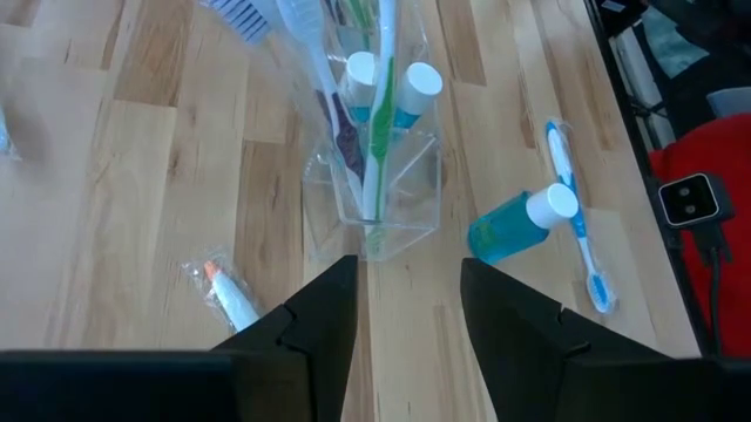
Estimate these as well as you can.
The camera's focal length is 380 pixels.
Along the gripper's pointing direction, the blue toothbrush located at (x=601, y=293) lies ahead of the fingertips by 17.7 centimeters.
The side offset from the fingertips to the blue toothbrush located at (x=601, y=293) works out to 17.5 centimeters right.
